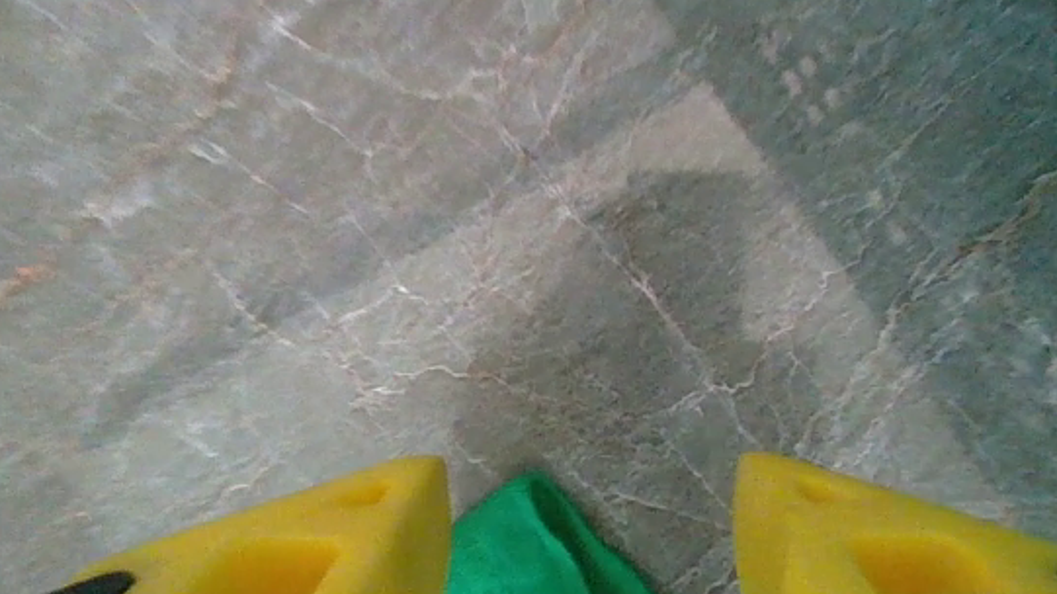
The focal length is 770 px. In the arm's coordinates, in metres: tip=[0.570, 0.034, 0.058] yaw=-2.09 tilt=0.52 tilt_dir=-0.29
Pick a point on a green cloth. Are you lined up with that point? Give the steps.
Green cloth: at (544, 591)
Going straight down, the gripper lands at: (616, 426)
Error right in the image ≈ -0.012 m
Error up in the image ≈ -0.026 m
Image right, in the arm's axes = (cos(yaw), sin(yaw)) = (cos(-2.09), sin(-2.09)) = (-0.496, -0.868)
Image up, in the arm's axes = (-sin(yaw), cos(yaw)) = (0.868, -0.496)
Move = error right · image right + error up · image up = -0.012 · (-0.496, -0.868) + (-0.026) · (0.868, -0.496) = (-0.017, 0.023) m
New position = tip + move = (0.570, 0.034) + (-0.017, 0.023) = (0.553, 0.057) m
Length of the move = √((-0.017)² + 0.023²) = 0.029 m
Lined up (within 0.02 m)? 0.029 ≥ 0.02, so no
